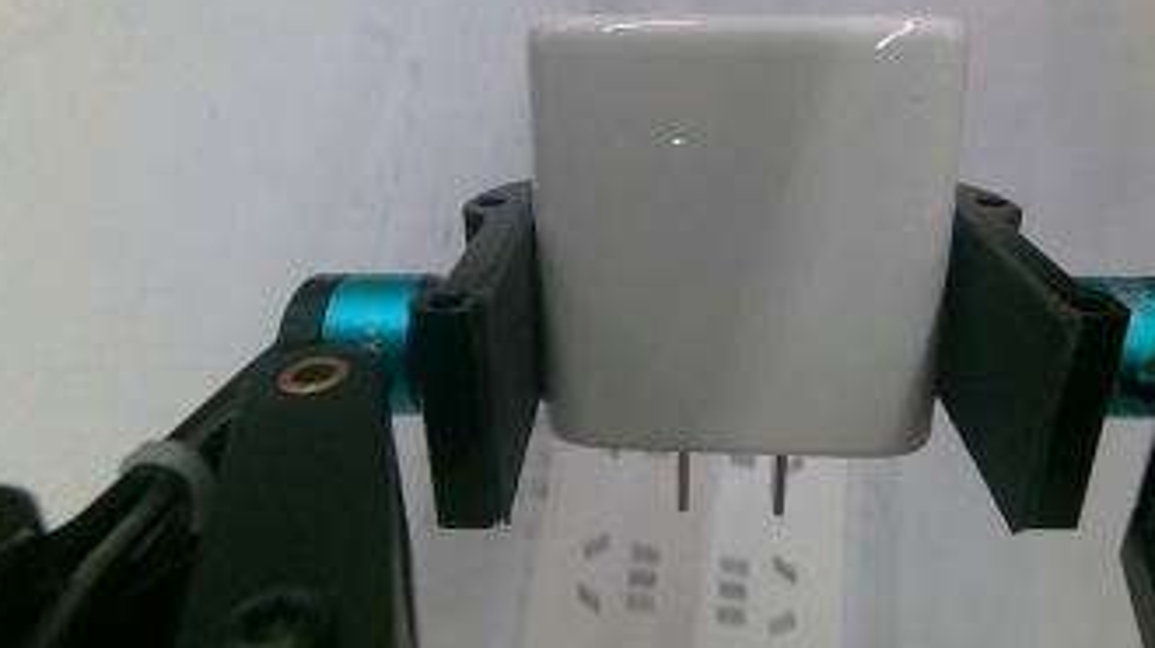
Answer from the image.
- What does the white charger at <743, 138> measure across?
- 0.048 m
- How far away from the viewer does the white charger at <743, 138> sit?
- 0.086 m
